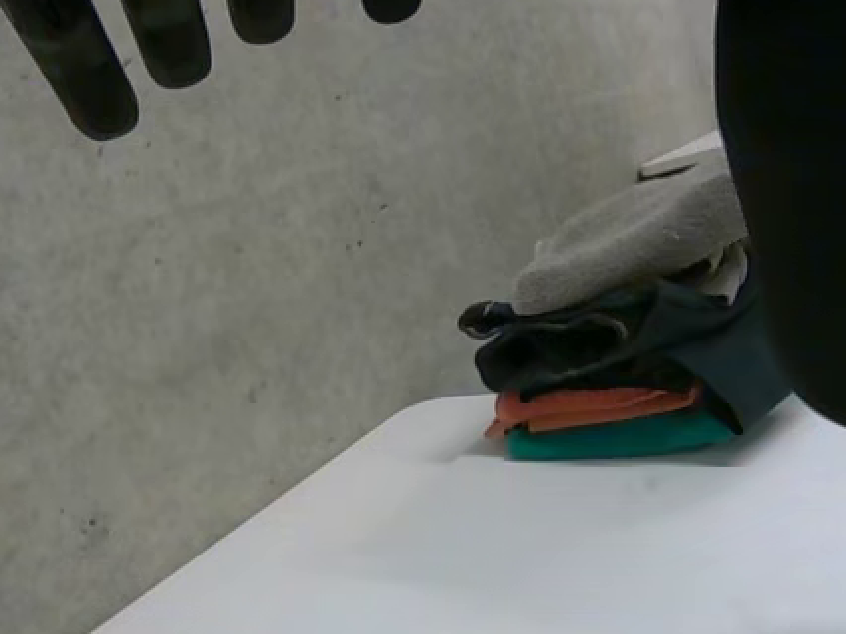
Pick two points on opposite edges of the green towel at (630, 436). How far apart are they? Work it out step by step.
Actual size: about 18.2 cm
Opposite edges: (508, 451), (725, 426)
Size in the image = sqrt((725 - 508)^2 + (451 - 426)^2) = 218 px
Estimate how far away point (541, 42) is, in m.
1.41
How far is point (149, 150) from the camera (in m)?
0.72
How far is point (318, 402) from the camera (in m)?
0.85
